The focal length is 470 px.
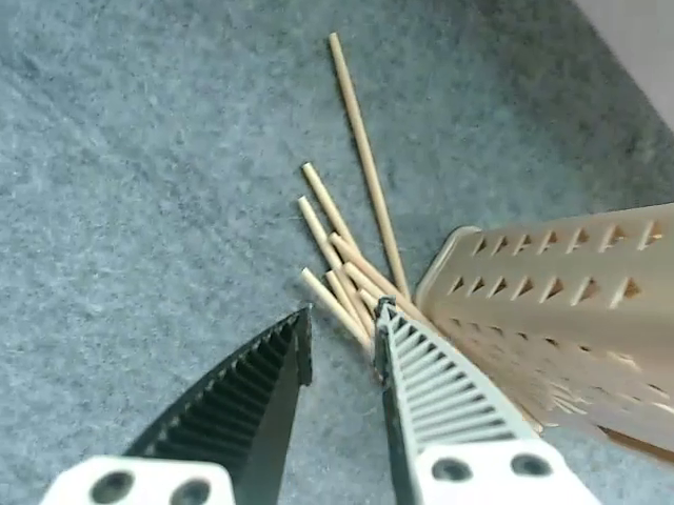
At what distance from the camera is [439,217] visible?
283 mm

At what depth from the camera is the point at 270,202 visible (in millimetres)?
243

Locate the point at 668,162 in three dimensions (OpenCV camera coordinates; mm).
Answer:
(256, -69, 368)

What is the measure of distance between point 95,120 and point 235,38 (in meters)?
0.080

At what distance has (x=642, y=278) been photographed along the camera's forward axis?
16.6cm

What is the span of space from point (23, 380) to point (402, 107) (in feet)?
0.759

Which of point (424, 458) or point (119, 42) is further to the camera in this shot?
point (119, 42)

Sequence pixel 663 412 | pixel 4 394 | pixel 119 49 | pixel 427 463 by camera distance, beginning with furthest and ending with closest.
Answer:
pixel 119 49 > pixel 4 394 > pixel 663 412 > pixel 427 463

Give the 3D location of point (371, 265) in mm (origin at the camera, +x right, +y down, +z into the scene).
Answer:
(18, 7, 254)

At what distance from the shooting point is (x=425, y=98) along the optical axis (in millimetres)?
283

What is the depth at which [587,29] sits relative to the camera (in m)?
0.342

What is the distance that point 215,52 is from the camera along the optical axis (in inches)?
9.32

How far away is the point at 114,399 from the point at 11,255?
75 millimetres

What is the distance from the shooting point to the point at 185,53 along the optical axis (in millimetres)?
231

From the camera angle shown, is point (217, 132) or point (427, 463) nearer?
point (427, 463)

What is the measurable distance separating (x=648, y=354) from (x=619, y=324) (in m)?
0.013

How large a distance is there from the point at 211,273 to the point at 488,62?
0.217 meters

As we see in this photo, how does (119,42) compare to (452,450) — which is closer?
(452,450)

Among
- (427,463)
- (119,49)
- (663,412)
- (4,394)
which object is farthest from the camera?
(119,49)

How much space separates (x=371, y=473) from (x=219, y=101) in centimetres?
21.1

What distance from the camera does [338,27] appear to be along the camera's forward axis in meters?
0.264

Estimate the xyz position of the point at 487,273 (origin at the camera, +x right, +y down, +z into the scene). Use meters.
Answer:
(0.075, 0.010, 0.238)

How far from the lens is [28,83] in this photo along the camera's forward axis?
205 millimetres
